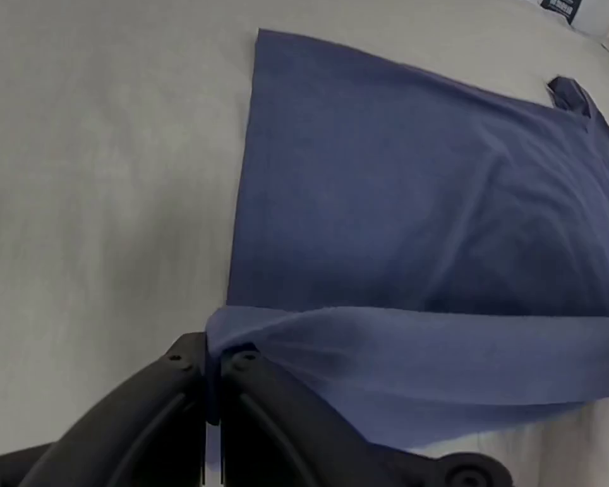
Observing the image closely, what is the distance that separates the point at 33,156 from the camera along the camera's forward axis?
8.39 inches

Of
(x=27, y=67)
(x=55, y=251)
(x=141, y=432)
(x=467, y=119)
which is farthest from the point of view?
(x=467, y=119)

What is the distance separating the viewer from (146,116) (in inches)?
10.09

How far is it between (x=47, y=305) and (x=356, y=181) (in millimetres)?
240

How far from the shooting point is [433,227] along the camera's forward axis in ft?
0.938

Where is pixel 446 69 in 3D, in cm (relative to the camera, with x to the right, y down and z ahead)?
(19.4, -21.0, 41.0)

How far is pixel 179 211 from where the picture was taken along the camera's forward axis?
0.231m

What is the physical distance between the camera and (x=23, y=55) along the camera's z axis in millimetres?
249

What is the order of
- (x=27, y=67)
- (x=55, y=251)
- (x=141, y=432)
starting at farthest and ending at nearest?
(x=27, y=67) > (x=55, y=251) > (x=141, y=432)

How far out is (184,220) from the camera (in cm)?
22.9

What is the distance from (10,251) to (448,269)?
1.037 feet

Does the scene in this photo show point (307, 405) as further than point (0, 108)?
No

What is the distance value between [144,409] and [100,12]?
42.8 cm

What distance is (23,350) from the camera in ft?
0.539

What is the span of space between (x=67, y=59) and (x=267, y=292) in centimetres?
29.1

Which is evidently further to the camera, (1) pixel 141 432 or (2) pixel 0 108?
(2) pixel 0 108

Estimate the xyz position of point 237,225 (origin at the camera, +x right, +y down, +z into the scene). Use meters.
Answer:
(-0.045, -0.012, 0.239)

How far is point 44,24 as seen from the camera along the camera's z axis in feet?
0.899

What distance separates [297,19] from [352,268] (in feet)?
1.026

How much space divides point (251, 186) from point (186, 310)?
10.1 cm

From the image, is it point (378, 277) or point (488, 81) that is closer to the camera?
point (378, 277)

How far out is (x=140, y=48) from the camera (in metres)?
0.290

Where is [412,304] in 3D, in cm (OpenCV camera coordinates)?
(7.7, 4.4, 25.0)
